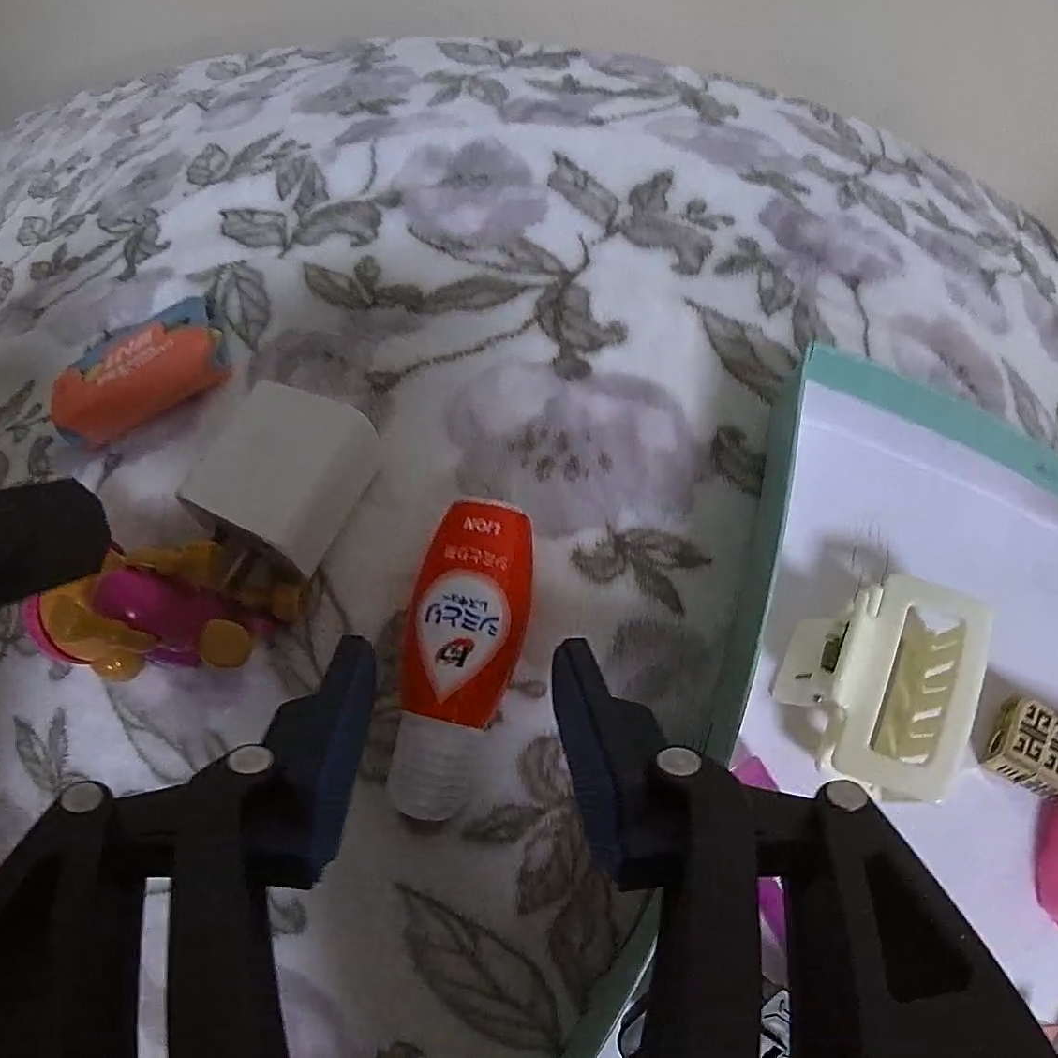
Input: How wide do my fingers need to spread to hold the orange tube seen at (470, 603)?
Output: about 2.5 centimeters
